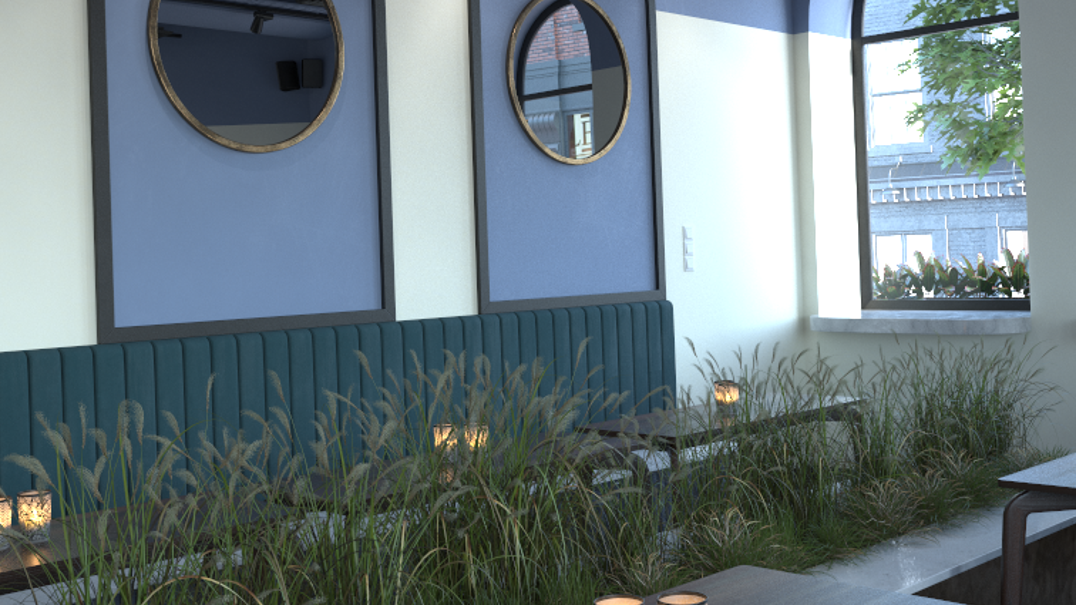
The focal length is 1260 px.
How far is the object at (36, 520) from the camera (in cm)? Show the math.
Opposite edges: (34, 490), (34, 543)
Real size: about 12.9 cm
Apparent size = 543 - 490 = 53 px
Depth = focal length * real size / apparent size = 1260 * 12.9 / 53 = 306.7 cm
